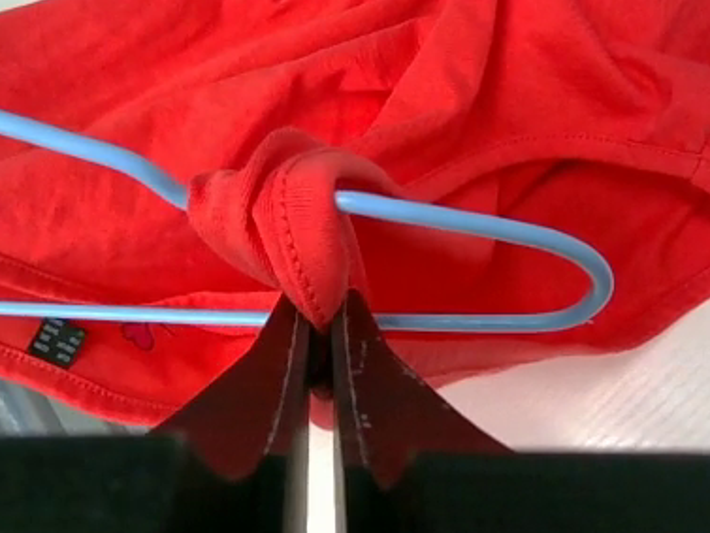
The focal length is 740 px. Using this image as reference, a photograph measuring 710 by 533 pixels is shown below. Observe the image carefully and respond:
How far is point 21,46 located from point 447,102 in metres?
0.17

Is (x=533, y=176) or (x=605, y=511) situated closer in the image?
(x=605, y=511)

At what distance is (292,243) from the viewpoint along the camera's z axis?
12.2 centimetres

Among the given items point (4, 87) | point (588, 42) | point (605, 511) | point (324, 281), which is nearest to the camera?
point (605, 511)

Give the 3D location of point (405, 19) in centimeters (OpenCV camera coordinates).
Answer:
(2.1, -10.2, 29.8)

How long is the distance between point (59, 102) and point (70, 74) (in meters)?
0.01

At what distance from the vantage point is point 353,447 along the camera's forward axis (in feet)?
0.25

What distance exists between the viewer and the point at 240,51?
11.51 inches

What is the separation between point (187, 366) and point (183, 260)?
0.122ft

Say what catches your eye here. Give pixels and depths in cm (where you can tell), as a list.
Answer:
- hanger (477,223)
- strap (298,225): 12.2 cm

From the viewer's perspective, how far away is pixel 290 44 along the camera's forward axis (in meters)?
0.29

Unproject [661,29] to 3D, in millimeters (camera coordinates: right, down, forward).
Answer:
(110, -85, 261)

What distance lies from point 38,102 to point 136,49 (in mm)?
44

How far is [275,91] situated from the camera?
27.1cm

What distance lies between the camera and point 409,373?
0.10m

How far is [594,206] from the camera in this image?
276mm

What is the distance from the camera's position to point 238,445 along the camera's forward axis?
76mm

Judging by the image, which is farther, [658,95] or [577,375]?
[577,375]
